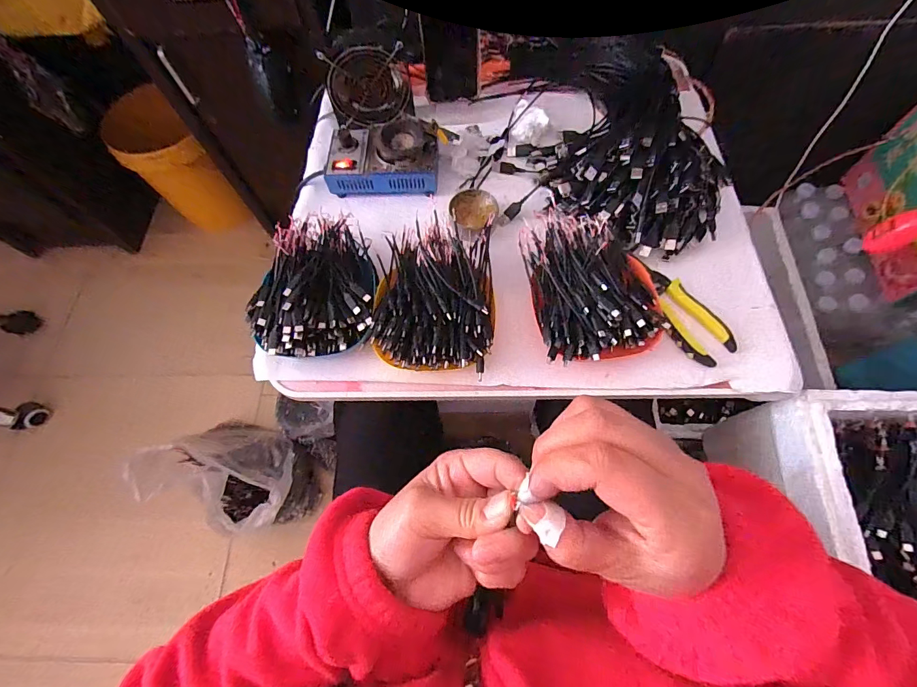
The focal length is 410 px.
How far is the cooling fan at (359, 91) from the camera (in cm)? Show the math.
Edge pixels: (356, 45), (376, 126)
Actual size ≈ 12.0 cm
Size in pixels = sqrt((376 - 356)^2 + (126 - 45)^2) = 83 px
Distance = focal length * actual size / size in pixels = 410 * 12.0 / 83 = 59.3 cm
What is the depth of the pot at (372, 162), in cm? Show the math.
Edge pixels: (328, 157), (438, 157)
Actual size ≈ 15.3 cm
Size in pixels = 438 - 328 = 110 px
Distance = focal length * actual size / size in pixels = 410 * 15.3 / 110 = 57.0 cm
